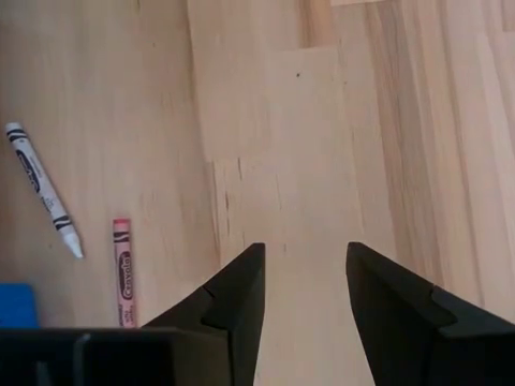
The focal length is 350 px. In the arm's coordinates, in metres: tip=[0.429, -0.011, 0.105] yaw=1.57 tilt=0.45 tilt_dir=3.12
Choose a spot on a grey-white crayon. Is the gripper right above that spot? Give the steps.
Grey-white crayon: pixel (39, 178)
Spot straight below the gripper: (291, 242)
Error right in the image ≈ -0.155 m
Error up in the image ≈ 0.039 m
Image right, in the arm's axes = (cos(yaw), sin(yaw)) = (cos(1.57), sin(1.57)) = (0.001, 1.000)
Image up, in the arm's axes = (-sin(yaw), cos(yaw)) = (-1.000, 0.001)
Move = error right × image right + error up × image up = -0.155 × (0.001, 1.000) + 0.039 × (-1.000, 0.001) = (-0.039, -0.155) m
New position = tip + move = (0.429, -0.011) + (-0.039, -0.155) = (0.390, -0.166) m
Length of the move = √((-0.039)² + (-0.155)²) = 0.160 m
Lined up (within 0.02 m)? 0.160 ≥ 0.02, so no
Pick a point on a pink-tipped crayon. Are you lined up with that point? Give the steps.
Pink-tipped crayon: pixel (120, 224)
Spot straight below the gripper: (291, 242)
Error right in the image ≈ -0.105 m
Error up in the image ≈ 0.011 m
Image right, in the arm's axes = (cos(yaw), sin(yaw)) = (cos(1.57), sin(1.57)) = (0.001, 1.000)
Image up, in the arm's axes = (-sin(yaw), cos(yaw)) = (-1.000, 0.001)
Move = error right × image right + error up × image up = -0.105 × (0.001, 1.000) + 0.011 × (-1.000, 0.001) = (-0.011, -0.105) m
New position = tip + move = (0.429, -0.011) + (-0.011, -0.105) = (0.418, -0.116) m
Length of the move = √((-0.011)² + (-0.105)²) = 0.106 m
Lined up (within 0.02 m)? 0.106 ≥ 0.02, so no
